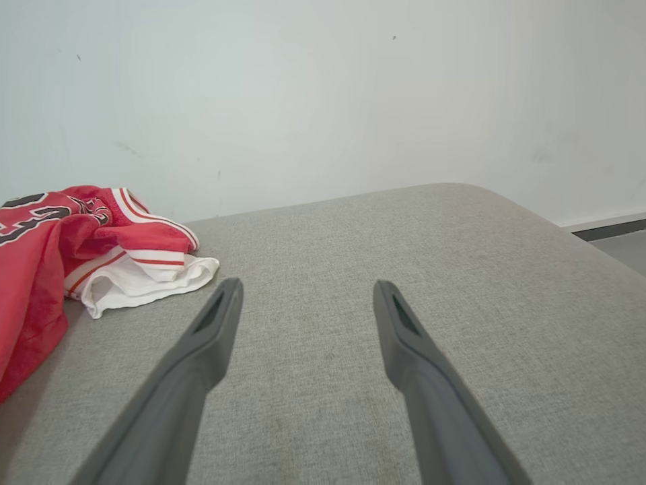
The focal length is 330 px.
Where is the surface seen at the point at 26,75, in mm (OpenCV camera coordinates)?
(-513, -290, 532)

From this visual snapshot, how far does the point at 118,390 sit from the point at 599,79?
3.236 feet

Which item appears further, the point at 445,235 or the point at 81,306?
the point at 445,235

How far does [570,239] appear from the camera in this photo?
32.4 cm

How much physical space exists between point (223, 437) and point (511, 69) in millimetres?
791

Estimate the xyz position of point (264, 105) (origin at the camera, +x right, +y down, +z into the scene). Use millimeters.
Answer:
(-113, -259, 621)

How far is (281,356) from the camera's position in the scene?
0.22 metres

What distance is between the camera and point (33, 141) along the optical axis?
58.4cm

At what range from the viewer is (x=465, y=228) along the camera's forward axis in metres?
0.35

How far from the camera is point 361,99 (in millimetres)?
644

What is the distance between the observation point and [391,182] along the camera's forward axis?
74.3cm

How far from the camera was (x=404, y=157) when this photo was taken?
0.72 m

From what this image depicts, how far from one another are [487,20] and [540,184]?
40.7cm

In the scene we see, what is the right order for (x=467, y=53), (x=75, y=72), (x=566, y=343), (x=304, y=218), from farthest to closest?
(x=467, y=53) → (x=75, y=72) → (x=304, y=218) → (x=566, y=343)

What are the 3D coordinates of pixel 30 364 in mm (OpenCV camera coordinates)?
(-202, 85, 215)

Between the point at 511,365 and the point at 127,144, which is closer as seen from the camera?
the point at 511,365

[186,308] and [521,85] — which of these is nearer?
[186,308]

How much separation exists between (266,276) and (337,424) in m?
0.14

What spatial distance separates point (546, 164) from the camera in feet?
2.60

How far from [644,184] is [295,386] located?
1.14m

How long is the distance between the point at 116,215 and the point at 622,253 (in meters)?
1.21

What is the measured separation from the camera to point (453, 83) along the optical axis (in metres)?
0.66

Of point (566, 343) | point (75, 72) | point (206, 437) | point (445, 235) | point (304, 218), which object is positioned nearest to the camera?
point (206, 437)
